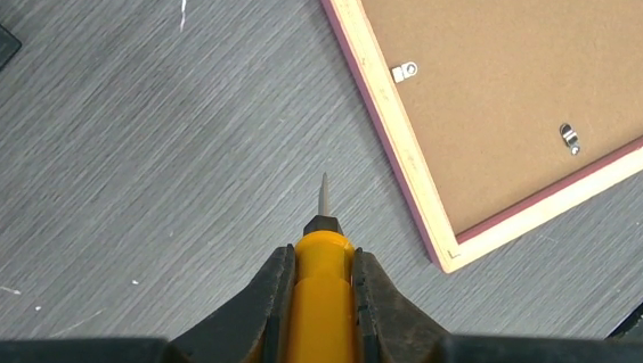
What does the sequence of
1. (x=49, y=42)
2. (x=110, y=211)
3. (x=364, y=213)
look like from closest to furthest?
(x=49, y=42) → (x=110, y=211) → (x=364, y=213)

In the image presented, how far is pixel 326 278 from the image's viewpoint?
111 mm

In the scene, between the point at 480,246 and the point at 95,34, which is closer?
the point at 95,34

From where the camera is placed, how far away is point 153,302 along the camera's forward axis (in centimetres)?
29.7

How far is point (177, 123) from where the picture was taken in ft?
0.911

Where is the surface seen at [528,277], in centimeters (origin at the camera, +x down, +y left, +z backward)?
(6.8, -14.7, -34.5)

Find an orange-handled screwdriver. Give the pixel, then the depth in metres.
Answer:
(319, 333), 0.094 metres

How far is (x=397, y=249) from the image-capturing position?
0.320 m

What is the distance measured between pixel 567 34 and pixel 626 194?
12.7 cm

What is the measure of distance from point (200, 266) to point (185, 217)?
0.032 metres

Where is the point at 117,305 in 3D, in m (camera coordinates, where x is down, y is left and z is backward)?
(0.074, 0.122, -0.293)

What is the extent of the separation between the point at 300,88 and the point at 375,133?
5.3 cm

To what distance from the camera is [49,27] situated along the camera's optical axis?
0.840 feet

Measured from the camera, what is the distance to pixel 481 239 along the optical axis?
311 millimetres

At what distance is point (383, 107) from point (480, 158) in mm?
75

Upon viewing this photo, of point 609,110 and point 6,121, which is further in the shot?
point 609,110

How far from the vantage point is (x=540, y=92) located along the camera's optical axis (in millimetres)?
307

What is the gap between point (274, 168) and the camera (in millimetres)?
294
